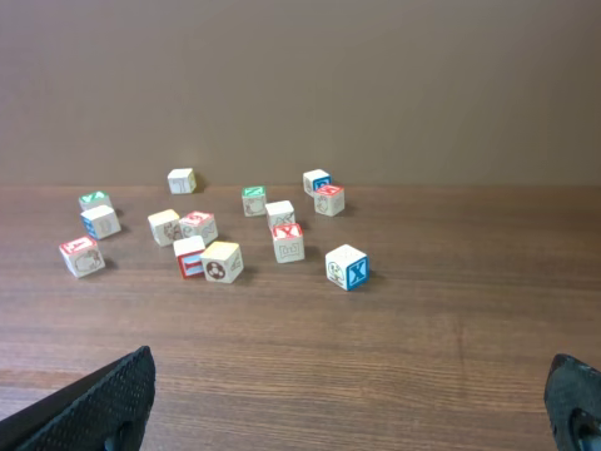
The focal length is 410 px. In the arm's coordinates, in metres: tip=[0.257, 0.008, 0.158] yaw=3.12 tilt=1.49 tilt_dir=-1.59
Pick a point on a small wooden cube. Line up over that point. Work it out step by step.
Small wooden cube: pixel (80, 251)
Going straight down, the gripper lands: below the image
Gap right in the image ≈ -0.299 m
Gap up in the image ≈ 0.299 m
Image right, in the arm's axes = (cos(yaw), sin(yaw)) = (cos(3.12), sin(3.12)) = (-1.000, 0.022)
Image up, in the arm's axes = (-sin(yaw), cos(yaw)) = (-0.022, -1.000)
Move = gap right × image right + gap up × image up = -0.299 × (-1.000, 0.022) + 0.299 × (-0.022, -1.000) = (0.292, -0.306) m
Target = tip + move = (0.257, 0.008) + (0.292, -0.306) = (0.549, -0.298) m
Length of the move = √(0.292² + (-0.306)²) = 0.423 m
Lined up before the move (within 0.02 m)? 0.423 ≥ 0.02, so no
